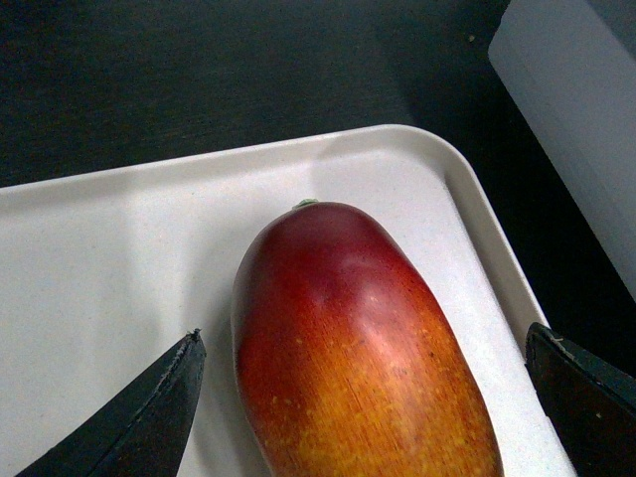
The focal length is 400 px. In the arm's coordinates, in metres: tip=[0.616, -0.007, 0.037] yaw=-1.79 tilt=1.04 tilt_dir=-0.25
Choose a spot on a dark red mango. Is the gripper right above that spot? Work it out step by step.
Dark red mango: pixel (358, 348)
Going straight down, the gripper lands at: (363, 338)
Offset right in the image ≈ -0.003 m
Offset up in the image ≈ -0.005 m
Image right, in the arm's axes = (cos(yaw), sin(yaw)) = (cos(-1.79), sin(-1.79)) = (-0.217, -0.976)
Image up, in the arm's axes = (-sin(yaw), cos(yaw)) = (0.976, -0.217)
Move = offset right * image right + offset up * image up = -0.003 * (-0.217, -0.976) + (-0.005) * (0.976, -0.217) = (-0.004, 0.004) m
New position = tip + move = (0.616, -0.007) + (-0.004, 0.004) = (0.612, -0.003) m
Length of the move = sqrt((-0.004)^2 + 0.004^2) = 0.006 m
Lined up (within 0.02 m)? 0.006 < 0.02, so yes
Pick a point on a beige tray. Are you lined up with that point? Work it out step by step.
Beige tray: pixel (119, 248)
Going straight down, the gripper lands at: (363, 338)
Offset right in the image ≈ -0.089 m
Offset up in the image ≈ 0.051 m
Image right, in the arm's axes = (cos(yaw), sin(yaw)) = (cos(-1.79), sin(-1.79)) = (-0.217, -0.976)
Image up, in the arm's axes = (-sin(yaw), cos(yaw)) = (0.976, -0.217)
Move = offset right * image right + offset up * image up = -0.089 * (-0.217, -0.976) + 0.051 * (0.976, -0.217) = (0.069, 0.076) m
New position = tip + move = (0.616, -0.007) + (0.069, 0.076) = (0.685, 0.069) m
Length of the move = sqrt(0.069^2 + 0.076^2) = 0.103 m
Lined up (within 0.02 m)? 0.103 >= 0.02, so no
